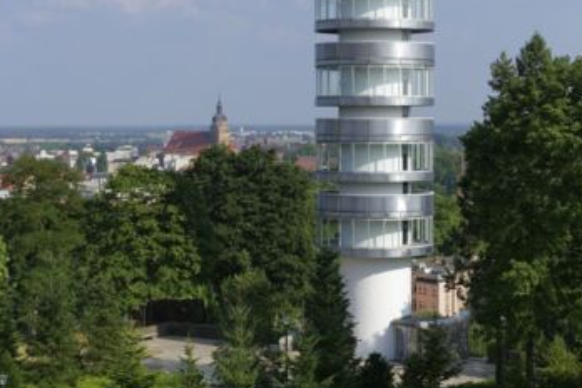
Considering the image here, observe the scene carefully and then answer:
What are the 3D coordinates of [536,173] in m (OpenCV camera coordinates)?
(5.93, -0.51, 30.17)

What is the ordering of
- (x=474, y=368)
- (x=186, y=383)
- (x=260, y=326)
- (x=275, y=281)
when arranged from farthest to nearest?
(x=275, y=281), (x=474, y=368), (x=260, y=326), (x=186, y=383)

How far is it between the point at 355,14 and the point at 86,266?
12.3 meters

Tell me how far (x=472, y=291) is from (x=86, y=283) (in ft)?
41.3

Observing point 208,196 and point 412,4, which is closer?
point 412,4

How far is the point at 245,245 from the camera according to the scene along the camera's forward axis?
50855 mm

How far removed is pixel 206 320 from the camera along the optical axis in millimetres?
54732

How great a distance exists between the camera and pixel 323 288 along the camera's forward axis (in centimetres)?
3347

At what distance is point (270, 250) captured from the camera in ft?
167

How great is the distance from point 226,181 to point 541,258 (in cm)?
2246

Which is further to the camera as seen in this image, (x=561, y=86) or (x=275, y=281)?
(x=275, y=281)

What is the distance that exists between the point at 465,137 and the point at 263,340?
315 inches

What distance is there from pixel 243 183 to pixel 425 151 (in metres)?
12.0

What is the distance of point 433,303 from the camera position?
72638 mm

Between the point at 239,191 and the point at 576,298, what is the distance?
22.0 meters

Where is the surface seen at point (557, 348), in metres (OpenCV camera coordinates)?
(7.48, 4.34, 34.82)

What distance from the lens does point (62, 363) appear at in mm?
35091

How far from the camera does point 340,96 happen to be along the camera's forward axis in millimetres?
40235

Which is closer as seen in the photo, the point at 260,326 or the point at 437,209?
the point at 260,326

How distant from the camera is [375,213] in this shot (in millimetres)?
40194

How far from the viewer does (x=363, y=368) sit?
33427 millimetres

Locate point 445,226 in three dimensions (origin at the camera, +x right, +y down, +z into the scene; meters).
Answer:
(8.41, 1.77, 67.97)

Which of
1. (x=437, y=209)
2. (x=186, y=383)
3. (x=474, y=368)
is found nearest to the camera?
(x=186, y=383)
